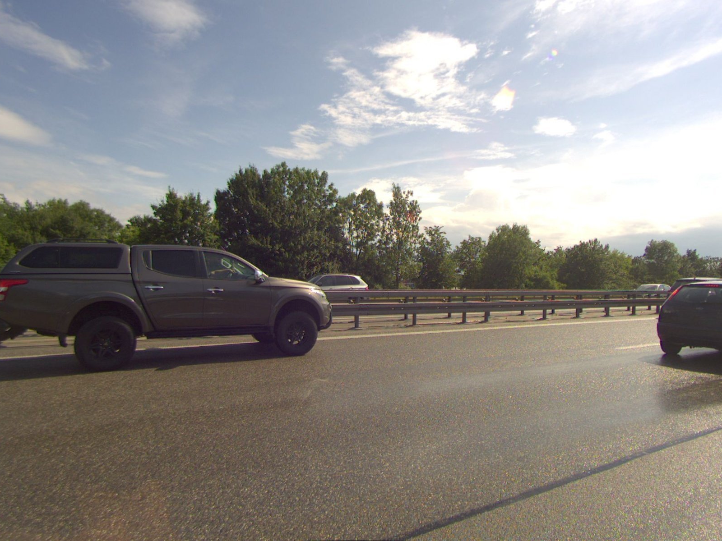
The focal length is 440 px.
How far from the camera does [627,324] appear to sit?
43.8 feet

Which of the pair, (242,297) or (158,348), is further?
(158,348)

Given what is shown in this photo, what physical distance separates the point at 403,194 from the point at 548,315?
1184 inches

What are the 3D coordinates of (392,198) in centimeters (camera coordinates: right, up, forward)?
(319, 701, 4478)

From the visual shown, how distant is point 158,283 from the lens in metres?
6.83

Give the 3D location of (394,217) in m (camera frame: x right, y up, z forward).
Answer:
(3.44, 5.25, 45.99)

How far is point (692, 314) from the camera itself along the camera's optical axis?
810 centimetres

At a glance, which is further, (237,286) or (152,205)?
(152,205)

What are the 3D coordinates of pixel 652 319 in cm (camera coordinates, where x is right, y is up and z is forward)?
(552, -90, 846)

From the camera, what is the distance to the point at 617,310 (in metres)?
19.7

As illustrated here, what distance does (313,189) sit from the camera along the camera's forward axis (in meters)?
39.7

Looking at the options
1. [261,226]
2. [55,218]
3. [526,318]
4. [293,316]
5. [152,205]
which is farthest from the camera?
[55,218]

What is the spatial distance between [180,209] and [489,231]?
4175 centimetres

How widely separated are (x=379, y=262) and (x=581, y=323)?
97.5 ft

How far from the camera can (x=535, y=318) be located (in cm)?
1496

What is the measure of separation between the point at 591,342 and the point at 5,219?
180ft

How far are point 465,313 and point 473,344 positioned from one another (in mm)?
7751

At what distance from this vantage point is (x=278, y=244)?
121 ft

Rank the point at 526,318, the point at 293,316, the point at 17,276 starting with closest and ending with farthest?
the point at 17,276 → the point at 293,316 → the point at 526,318

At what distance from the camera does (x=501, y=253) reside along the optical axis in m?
51.5

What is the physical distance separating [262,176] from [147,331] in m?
35.9

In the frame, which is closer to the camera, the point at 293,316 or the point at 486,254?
the point at 293,316

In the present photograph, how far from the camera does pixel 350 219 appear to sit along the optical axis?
4874 centimetres
